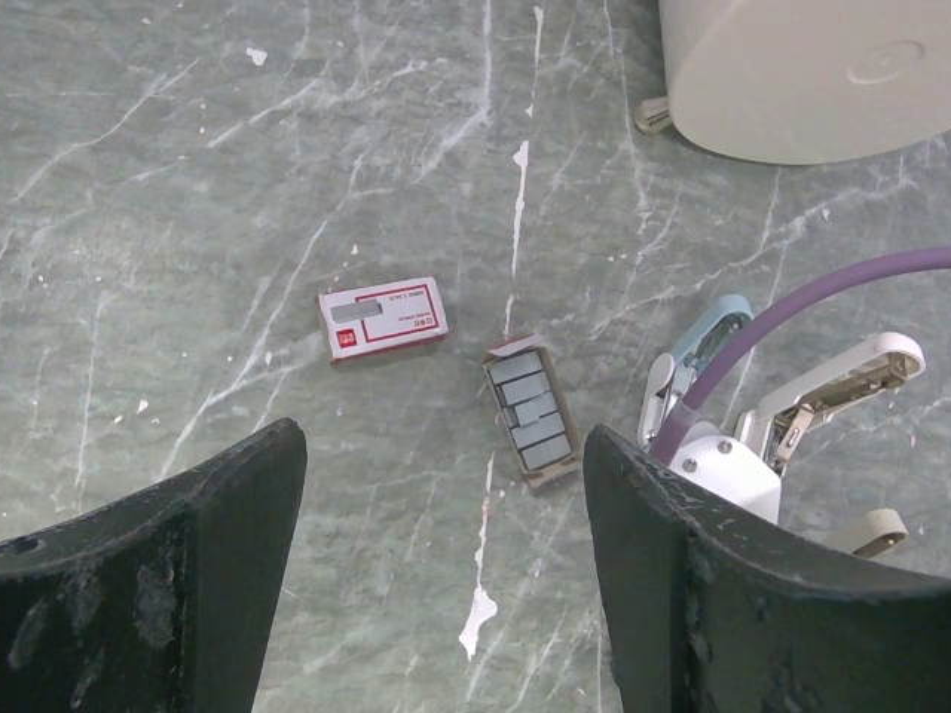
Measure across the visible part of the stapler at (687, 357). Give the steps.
Actual size ≈ 9.5 cm
Opposite edges: (641, 415), (738, 296)
Size in pixels = √((738 - 641)² + (415 - 296)²) = 154 px
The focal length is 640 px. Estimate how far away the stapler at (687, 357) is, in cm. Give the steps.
Depth = focal length × actual size / size in pixels = 640 × 9.5 / 154 = 39.5 cm
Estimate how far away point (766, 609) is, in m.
0.06
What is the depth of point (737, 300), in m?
0.38
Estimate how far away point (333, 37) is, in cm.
41.1
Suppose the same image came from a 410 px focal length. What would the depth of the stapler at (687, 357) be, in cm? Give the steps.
Depth = focal length × actual size / size in pixels = 410 × 9.5 / 154 = 25.3 cm
